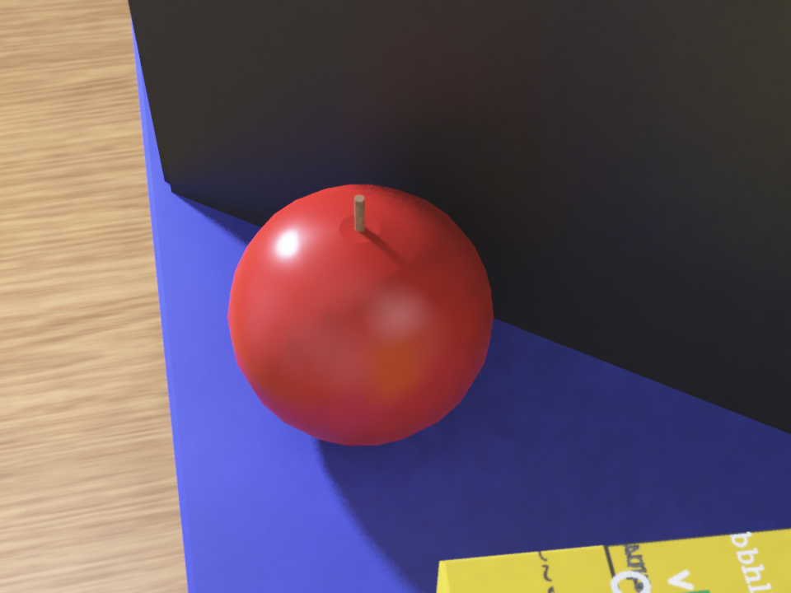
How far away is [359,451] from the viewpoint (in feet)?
0.970

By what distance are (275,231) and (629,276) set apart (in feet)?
0.321

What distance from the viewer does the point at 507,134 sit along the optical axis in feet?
0.902

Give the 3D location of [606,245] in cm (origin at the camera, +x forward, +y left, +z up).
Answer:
(28.5, -5.7, 1.4)

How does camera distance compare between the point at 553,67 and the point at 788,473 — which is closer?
the point at 553,67

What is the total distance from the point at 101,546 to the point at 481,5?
942 millimetres

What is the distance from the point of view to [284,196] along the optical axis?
33.7cm

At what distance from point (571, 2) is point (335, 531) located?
146 millimetres

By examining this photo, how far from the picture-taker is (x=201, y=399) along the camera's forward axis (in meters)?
0.307

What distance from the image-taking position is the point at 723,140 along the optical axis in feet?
0.804

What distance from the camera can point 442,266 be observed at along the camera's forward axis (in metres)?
0.261

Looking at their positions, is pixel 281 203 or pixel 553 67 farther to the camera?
pixel 281 203

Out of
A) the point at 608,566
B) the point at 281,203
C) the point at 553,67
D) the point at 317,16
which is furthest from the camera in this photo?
the point at 281,203

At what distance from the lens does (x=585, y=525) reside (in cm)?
28.1

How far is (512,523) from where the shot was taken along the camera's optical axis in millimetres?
281

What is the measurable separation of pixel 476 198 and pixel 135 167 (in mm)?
1231

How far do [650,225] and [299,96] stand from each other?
0.347 ft

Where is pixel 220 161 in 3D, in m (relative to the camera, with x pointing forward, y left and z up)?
(0.340, 0.057, 0.044)

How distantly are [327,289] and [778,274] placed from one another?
0.113 meters

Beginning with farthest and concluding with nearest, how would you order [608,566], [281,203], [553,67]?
[281,203], [553,67], [608,566]

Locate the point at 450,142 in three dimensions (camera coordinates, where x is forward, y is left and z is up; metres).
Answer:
(0.287, -0.015, 0.042)

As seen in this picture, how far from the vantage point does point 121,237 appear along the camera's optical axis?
136.6 centimetres
